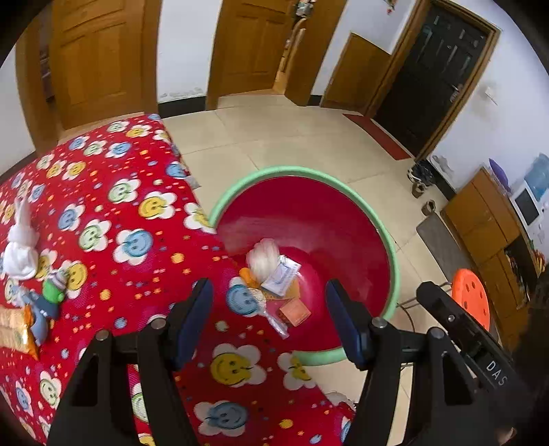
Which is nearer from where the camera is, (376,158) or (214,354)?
(214,354)

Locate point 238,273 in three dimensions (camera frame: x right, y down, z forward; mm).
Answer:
(-28, 39, 173)

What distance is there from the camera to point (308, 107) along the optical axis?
70.43 inches

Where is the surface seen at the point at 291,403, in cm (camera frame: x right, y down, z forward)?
(1.4, 13.0, 11.5)

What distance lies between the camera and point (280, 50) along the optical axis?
1.497 meters

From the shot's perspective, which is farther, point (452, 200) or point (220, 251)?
point (452, 200)

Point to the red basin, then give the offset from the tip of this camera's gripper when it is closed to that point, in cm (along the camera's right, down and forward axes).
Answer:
[343,220], offset (11.2, -4.6, 18.5)

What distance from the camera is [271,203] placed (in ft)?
1.032

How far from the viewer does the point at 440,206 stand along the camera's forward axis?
1.464m

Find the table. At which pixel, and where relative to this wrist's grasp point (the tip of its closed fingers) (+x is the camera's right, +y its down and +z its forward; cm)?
(103, 213), offset (-17.1, -4.9, 3.3)

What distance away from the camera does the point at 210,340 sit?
13.4cm

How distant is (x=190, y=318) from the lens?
0.260 ft

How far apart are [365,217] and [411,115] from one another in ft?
7.848

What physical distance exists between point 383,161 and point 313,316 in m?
1.641

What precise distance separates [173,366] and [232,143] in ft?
4.131

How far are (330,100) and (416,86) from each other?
106.5 cm

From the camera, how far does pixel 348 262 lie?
1.102 feet

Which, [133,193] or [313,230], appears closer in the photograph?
[133,193]

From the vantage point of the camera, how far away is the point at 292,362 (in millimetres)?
137
